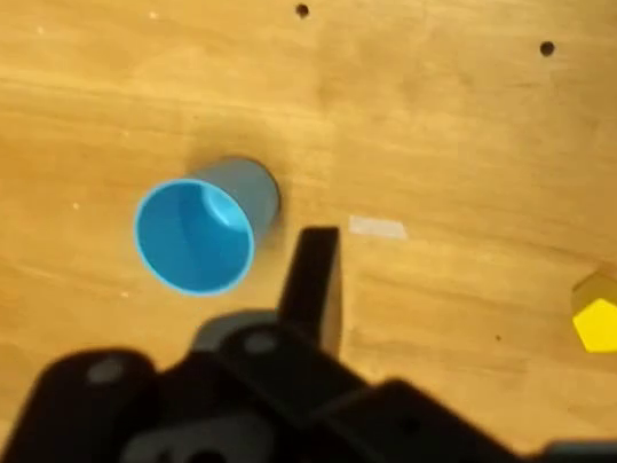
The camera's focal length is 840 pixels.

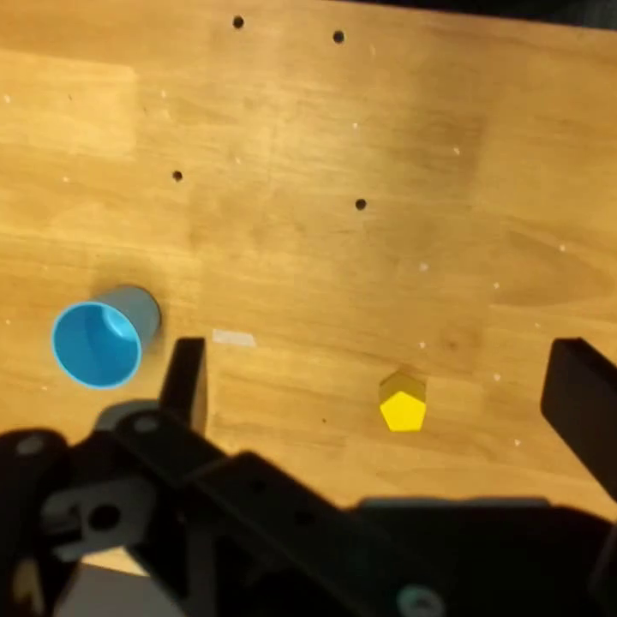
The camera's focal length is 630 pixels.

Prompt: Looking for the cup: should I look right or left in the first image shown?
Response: left

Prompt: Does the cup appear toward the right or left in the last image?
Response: left

